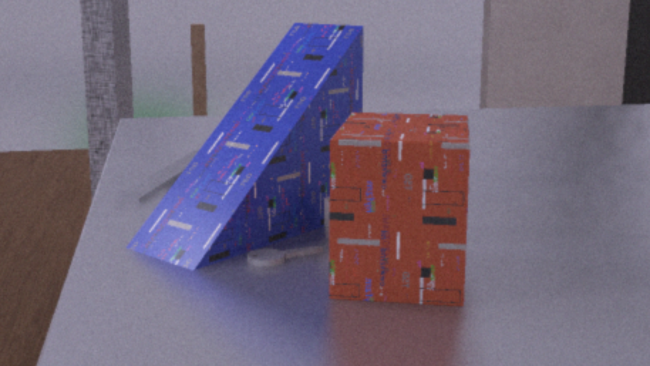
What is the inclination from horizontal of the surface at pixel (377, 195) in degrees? 90°
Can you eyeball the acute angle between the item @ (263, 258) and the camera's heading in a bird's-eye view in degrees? 64°
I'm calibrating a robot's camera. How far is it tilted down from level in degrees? 14°
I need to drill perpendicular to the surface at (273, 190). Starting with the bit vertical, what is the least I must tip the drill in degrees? 90°
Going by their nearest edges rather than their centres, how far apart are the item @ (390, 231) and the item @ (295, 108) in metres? 0.043 m
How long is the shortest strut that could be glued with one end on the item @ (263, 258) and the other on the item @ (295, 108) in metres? 0.009 m
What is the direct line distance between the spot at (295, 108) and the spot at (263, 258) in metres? 0.108 m
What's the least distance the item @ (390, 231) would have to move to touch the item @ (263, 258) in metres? 0.016 m
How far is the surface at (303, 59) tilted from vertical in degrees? 50°
